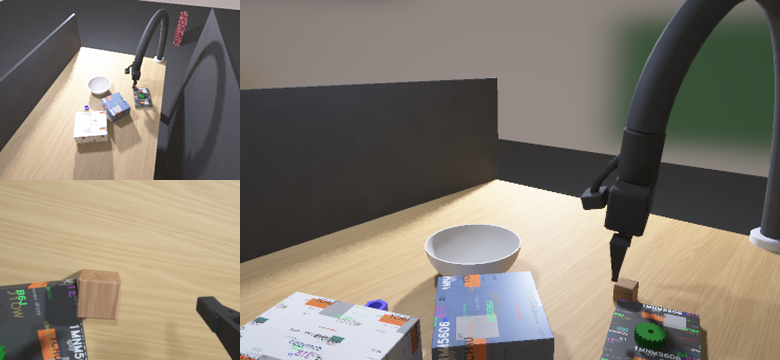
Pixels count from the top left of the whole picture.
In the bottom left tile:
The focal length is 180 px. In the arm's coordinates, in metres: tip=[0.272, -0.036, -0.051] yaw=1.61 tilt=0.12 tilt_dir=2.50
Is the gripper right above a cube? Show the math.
Cube: pixel (98, 294)
Going straight down, the gripper lands at: (102, 286)
Offset right in the picture ~ -0.003 m
Offset up in the picture ~ -0.006 m
Picture right, in the arm's axes = (cos(yaw), sin(yaw)) = (cos(1.61), sin(1.61)) = (-0.039, 0.999)
Picture up, in the arm's axes = (-sin(yaw), cos(yaw)) = (-0.999, -0.039)
Move = offset right * picture right + offset up * picture up = -0.003 * (-0.039, 0.999) + (-0.006) * (-0.999, -0.039) = (0.006, -0.003) m
New position = tip + move = (0.272, -0.036) + (0.006, -0.003) = (0.278, -0.039) m
Distance to move = sqrt(0.006**2 + (-0.003)**2) = 0.007 m
Lined up (within 0.02 m)? 0.007 < 0.02, so yes
